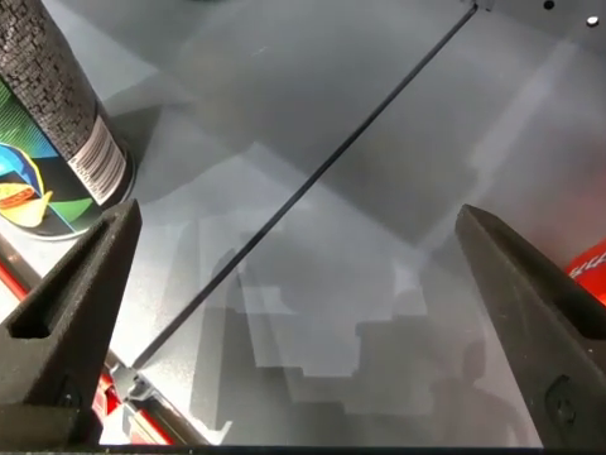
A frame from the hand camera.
Which of the two, pixel column 123, row 92 or pixel column 20, row 66, is further from the camera?
Answer:
Pixel column 123, row 92.
How far apart are pixel column 336, row 139 and pixel column 246, row 175 in real space, point to point, in centimetres?
Answer:
Roughly 5.5 cm.
Along the viewing direction, how far away is pixel column 246, row 175, in centimetres?
Answer:
Roughly 22.0 cm.
How far into the scene is pixel column 234, row 37, counting from the camera, in centimetres?
Answer:
Roughly 26.5 cm.
Estimate, in the real 3D scene, the distance from pixel column 434, row 80 to pixel column 20, row 66. Give it in centimetres.
Answer:
Roughly 22.0 cm.
What is the distance between the camera and pixel column 471, row 167, in centimetres?
Answer:
Roughly 23.1 cm.
